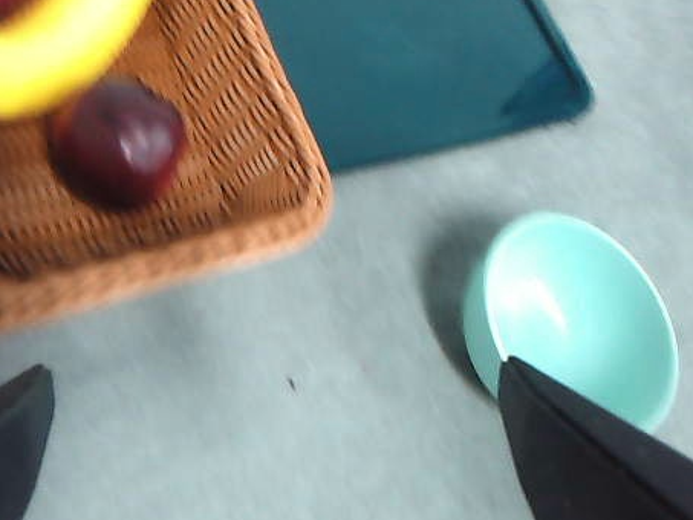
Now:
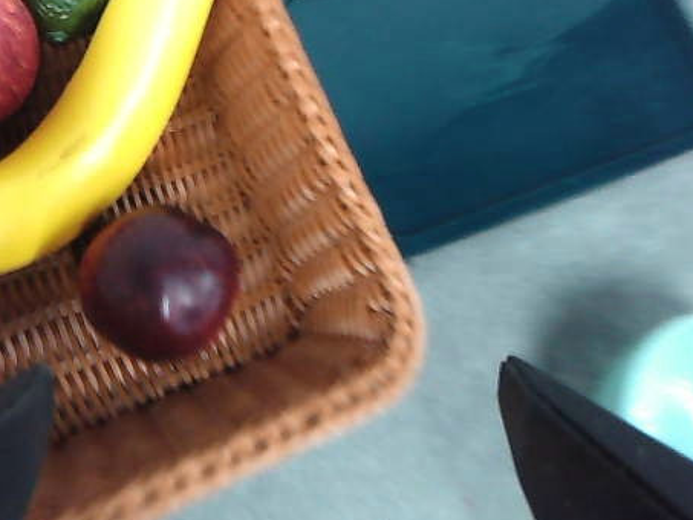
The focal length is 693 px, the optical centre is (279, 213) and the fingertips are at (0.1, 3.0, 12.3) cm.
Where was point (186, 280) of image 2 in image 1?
[146, 126]
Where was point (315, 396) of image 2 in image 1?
[242, 229]
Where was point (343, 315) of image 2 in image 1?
[266, 188]
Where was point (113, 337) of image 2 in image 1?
[77, 190]
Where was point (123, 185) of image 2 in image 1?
[91, 75]
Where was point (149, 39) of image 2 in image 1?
out of view
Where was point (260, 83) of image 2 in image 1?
[207, 6]
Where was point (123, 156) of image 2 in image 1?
[93, 46]
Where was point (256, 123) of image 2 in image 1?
[202, 41]
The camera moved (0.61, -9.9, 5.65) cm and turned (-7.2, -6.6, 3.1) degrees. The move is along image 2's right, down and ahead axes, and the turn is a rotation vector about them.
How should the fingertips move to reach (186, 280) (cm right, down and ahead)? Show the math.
In image 1: (146, 126)
Lens distortion: small
Corrected for the turn = (146, 126) rotated by (7.2, 6.6, -3.1) degrees = (218, 43)
Parallax in y = 43 − 280 = -237 px
Pixels from centre = 43 − 213 = -170 px
Depth = (focal length × move down − pixels from centre × move ahead) / parallax = (693 × (-9.9) − (-170) × 5.65) / (-237) = (-6860.7 − (-960.5)) / (-237) = -5900.2 / (-237) = 24.9 cm
Right of the camera = (x − centre x) × depth / focal length = (186 − 279) × 24.9 / 693 = -3.3 cm
Down from the camera = (y − centre y) × depth / focal length = (280 − 213) × 24.9 / 693 = 2.4 cm
From the fingertips = (right, down, depth) − fingertips = (-3.3, 2.4, 24.9) − (0.1, 3.0, 12.3) = (-3.4, -0.6, 12.6) cm
Would closing now pinch that exact spot? no
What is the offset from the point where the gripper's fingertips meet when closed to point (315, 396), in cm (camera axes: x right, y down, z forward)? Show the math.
In image 1: (242, 229)
Lens distortion: small
Corrected for the turn = (242, 229) rotated by (7.2, 6.6, -3.1) degrees = (321, 141)
Parallax in y = 141 − 396 = -255 px
Pixels from centre = 141 − 213 = -72 px
Depth = (focal length × move down − pixels from centre × move ahead) / parallax = (693 × (-9.9) − (-72) × 5.65) / (-255) = (-6860.7 − (-406.8)) / (-255) = -6453.9 / (-255) = 25.3 cm
Right of the camera = (x − centre x) × depth / focal length = (315 − 279) × 25.3 / 693 = 1.3 cm
Down from the camera = (y − centre y) × depth / focal length = (396 − 213) × 25.3 / 693 = 6.7 cm
From the fingertips = (right, down, depth) − fingertips = (1.3, 6.7, 25.3) − (0.1, 3.0, 12.3) = (1.2, 3.7, 13.0) cm
Would closing now pinch that exact spot? no
